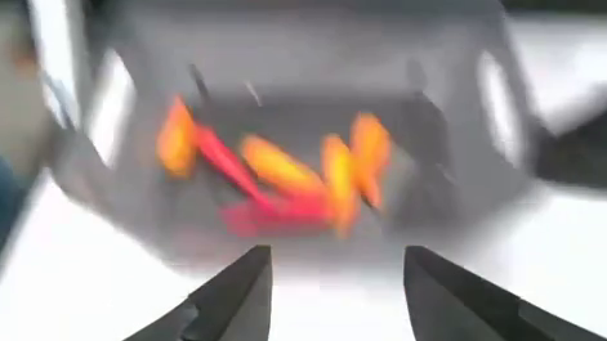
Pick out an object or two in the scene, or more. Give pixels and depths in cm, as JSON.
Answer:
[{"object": "translucent grey tub", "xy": [299, 124], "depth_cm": 26.5}]

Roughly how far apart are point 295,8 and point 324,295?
0.153 m

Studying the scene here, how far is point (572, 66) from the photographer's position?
284mm

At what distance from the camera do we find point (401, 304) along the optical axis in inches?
8.30

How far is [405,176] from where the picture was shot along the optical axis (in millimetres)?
242

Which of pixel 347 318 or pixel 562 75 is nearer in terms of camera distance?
pixel 347 318

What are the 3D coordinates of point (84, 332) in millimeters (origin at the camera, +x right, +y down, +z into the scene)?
(-113, 84, 211)

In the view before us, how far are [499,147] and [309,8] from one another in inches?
5.41

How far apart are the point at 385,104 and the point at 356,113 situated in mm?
20

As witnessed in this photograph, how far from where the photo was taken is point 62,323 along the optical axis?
213 mm

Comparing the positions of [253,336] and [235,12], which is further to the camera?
[235,12]

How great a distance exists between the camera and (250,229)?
226 millimetres

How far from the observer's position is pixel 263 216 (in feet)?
0.750

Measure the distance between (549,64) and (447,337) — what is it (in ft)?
0.882

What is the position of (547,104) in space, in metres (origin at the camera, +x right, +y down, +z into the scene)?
(0.156, -0.042, 0.269)

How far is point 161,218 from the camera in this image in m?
0.236

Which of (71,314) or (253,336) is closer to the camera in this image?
(253,336)

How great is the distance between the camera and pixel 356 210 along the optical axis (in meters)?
0.228
